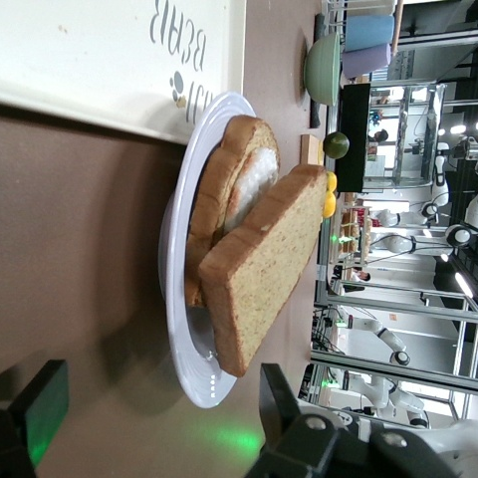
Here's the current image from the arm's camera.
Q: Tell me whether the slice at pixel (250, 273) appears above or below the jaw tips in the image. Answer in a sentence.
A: In the image, the slice at pixel (250, 273) is above the jaw tips.
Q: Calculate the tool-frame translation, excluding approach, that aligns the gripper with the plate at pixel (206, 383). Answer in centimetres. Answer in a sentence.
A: Move 2.2 centimetres right and 3.8 centimetres down.
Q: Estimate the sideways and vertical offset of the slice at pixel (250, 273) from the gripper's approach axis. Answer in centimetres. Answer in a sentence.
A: It's 4.7 centimetres right and 3.9 centimetres up in the gripper's frame.
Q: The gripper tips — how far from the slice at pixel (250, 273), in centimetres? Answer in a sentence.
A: It measures 9.1 centimetres.
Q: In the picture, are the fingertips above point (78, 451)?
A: Yes.
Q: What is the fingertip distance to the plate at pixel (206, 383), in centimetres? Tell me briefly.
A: Roughly 9.7 centimetres.
